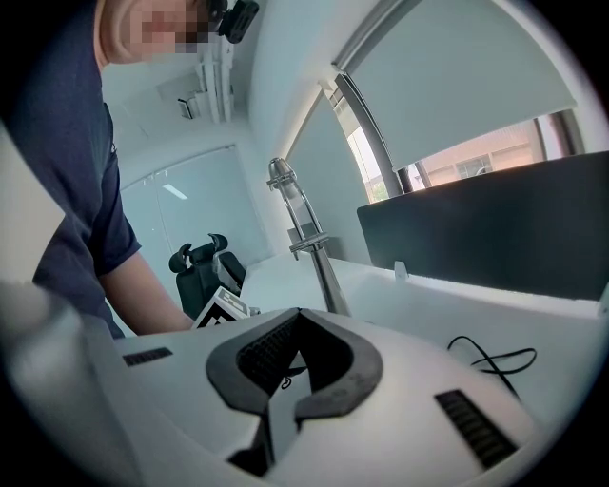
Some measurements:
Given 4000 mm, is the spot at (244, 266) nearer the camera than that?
Yes.
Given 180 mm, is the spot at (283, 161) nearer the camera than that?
No.
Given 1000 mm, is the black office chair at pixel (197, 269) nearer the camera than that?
Yes.
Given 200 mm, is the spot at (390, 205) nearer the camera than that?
No.
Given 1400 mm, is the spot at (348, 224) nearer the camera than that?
Yes.
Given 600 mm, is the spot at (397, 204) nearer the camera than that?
Yes.
